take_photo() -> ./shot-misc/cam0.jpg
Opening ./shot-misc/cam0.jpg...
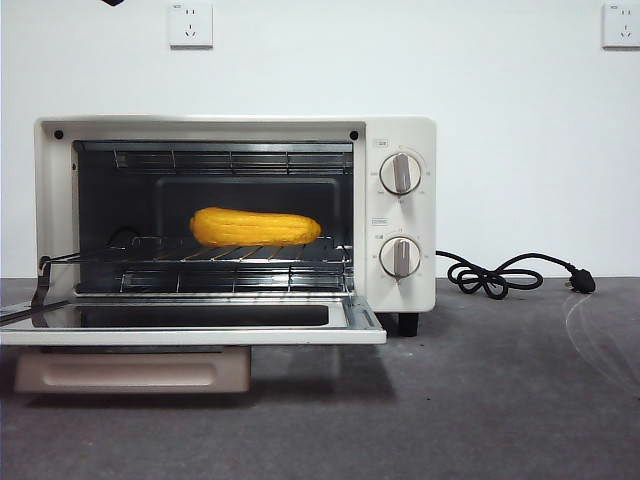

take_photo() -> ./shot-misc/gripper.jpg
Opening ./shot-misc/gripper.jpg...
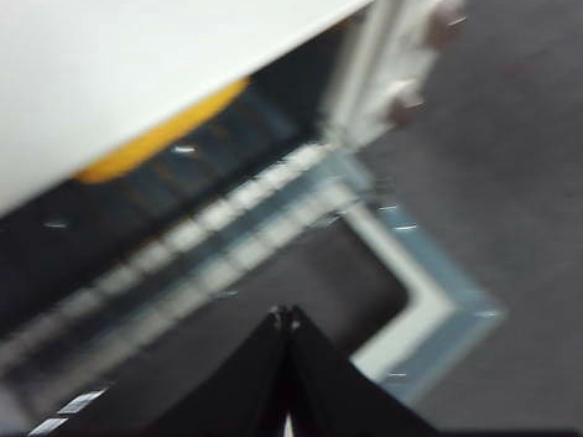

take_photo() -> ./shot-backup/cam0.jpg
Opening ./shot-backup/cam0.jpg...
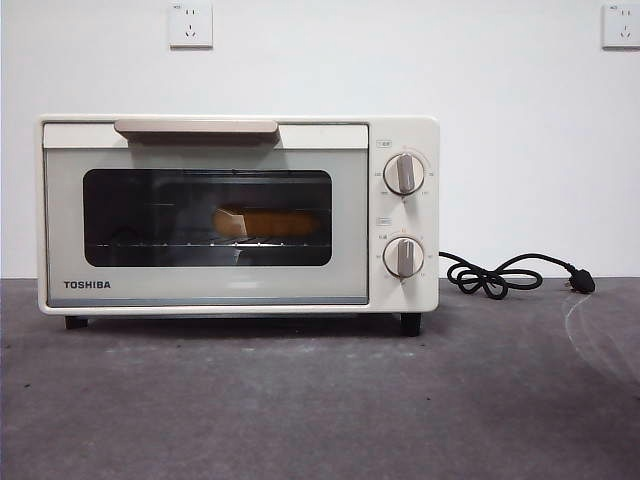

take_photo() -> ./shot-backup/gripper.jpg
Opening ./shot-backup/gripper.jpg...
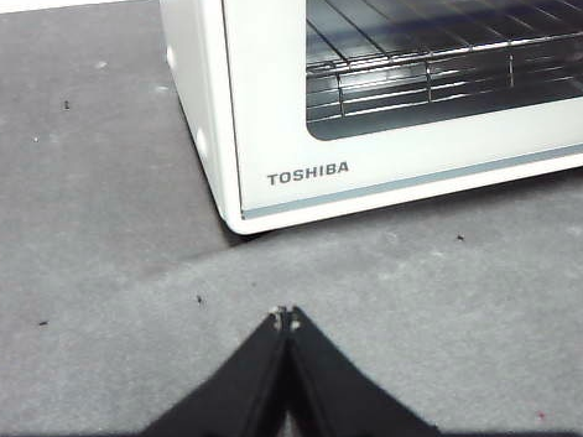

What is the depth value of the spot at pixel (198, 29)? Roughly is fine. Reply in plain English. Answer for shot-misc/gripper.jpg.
The spot at pixel (198, 29) is at a depth of 9 inches.

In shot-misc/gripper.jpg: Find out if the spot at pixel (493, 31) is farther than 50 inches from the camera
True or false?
False.

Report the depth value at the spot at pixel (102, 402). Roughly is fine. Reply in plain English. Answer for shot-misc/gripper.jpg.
The spot at pixel (102, 402) is at a depth of 14 inches.

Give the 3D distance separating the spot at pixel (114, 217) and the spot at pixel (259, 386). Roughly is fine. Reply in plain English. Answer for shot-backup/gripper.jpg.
A straight line from the spot at pixel (114, 217) to the spot at pixel (259, 386) would be 10 inches long.

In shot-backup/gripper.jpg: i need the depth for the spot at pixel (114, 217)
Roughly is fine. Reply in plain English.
The spot at pixel (114, 217) appears at a camera distance of 13 inches.

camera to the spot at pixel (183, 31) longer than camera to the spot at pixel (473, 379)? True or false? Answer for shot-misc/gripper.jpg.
False.

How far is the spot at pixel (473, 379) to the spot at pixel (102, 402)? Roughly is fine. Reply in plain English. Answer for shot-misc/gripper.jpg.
Going straight from the spot at pixel (473, 379) to the spot at pixel (102, 402) covers 10 inches.

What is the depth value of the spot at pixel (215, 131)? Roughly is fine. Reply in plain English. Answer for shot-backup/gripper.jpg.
Measured from the camera, the spot at pixel (215, 131) is 10 inches away.

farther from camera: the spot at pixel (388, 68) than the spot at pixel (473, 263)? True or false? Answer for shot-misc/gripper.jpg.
False.

